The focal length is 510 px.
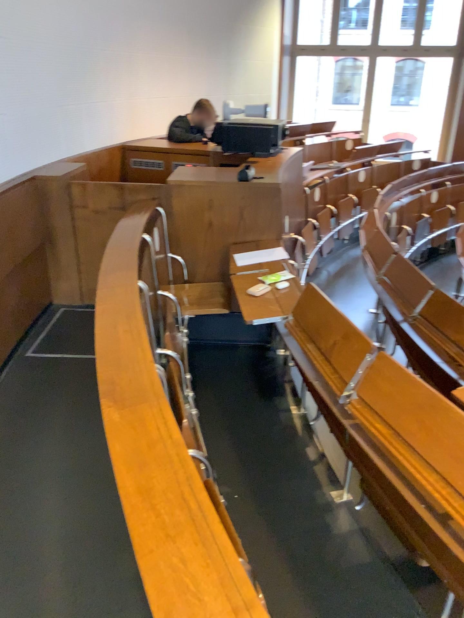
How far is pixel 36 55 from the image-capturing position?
319 cm

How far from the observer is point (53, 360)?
286 centimetres

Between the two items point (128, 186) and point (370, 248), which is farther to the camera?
point (370, 248)

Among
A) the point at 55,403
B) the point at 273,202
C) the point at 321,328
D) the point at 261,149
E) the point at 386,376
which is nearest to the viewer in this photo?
the point at 386,376

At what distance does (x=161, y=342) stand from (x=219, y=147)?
2.46m

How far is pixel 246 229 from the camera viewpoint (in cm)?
328

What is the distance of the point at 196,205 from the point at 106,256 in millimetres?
1211

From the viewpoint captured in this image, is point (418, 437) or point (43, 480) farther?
point (43, 480)

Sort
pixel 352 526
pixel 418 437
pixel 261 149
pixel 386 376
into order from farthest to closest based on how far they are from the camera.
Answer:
pixel 261 149 > pixel 352 526 > pixel 386 376 > pixel 418 437

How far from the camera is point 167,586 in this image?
77 cm

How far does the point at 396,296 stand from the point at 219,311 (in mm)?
1097

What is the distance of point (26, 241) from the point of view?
9.72ft

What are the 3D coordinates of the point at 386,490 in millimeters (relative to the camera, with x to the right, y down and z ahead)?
(539, 651, 1770)

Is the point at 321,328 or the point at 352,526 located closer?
the point at 321,328

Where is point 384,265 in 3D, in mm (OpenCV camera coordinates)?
(1016, -244, 3391)

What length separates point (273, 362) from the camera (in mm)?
3303

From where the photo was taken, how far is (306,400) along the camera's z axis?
2.91 m

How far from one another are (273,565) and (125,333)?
3.62ft

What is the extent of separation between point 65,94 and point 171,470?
3.38 meters

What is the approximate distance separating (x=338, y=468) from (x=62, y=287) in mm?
2153

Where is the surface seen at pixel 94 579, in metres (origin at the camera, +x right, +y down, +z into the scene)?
(-0.43, 0.88, 1.62)

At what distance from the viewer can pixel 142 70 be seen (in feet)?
16.1

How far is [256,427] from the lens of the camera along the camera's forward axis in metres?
2.73
